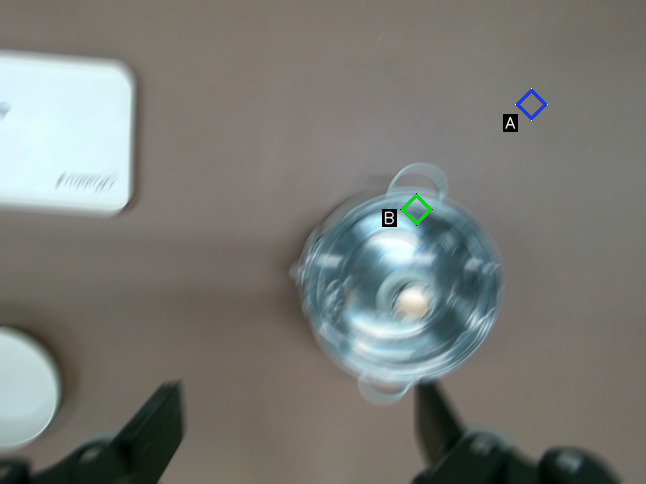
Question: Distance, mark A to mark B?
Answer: Somewhere around 11 inches.

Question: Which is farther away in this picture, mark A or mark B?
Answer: Mark A lies farther out.

